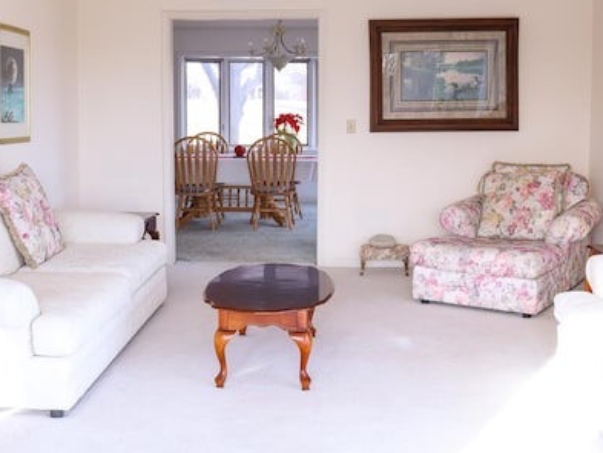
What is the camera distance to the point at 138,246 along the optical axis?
4.85m

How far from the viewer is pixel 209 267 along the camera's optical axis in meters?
6.39

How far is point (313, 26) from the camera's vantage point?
9.96 m

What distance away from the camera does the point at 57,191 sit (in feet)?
19.5

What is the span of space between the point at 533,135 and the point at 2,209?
3.92m

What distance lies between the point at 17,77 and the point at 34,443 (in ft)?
9.21

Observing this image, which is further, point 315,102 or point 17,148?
point 315,102

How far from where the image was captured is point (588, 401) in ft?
11.1

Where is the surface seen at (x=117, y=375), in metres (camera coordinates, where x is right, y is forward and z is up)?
(-0.85, 3.83, -0.69)

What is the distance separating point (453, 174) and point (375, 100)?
830 mm

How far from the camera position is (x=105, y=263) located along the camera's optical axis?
4.37 meters

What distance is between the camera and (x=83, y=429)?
3203 millimetres

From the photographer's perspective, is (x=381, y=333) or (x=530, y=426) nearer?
(x=530, y=426)

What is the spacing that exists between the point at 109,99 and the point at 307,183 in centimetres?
459

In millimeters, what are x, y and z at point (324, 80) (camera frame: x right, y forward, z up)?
(176, 6269, 1116)

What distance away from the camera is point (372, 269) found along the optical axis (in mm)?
6318

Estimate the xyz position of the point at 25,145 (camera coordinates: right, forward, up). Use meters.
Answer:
(-1.79, 5.31, 0.53)

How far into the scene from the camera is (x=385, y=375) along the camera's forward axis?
3.86 m

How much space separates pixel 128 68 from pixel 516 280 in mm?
3342

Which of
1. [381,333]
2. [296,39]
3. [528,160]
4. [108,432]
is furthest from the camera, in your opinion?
[296,39]

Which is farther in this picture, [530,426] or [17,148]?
[17,148]

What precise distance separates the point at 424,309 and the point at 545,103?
213cm

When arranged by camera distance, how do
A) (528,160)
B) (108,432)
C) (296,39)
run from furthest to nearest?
(296,39)
(528,160)
(108,432)
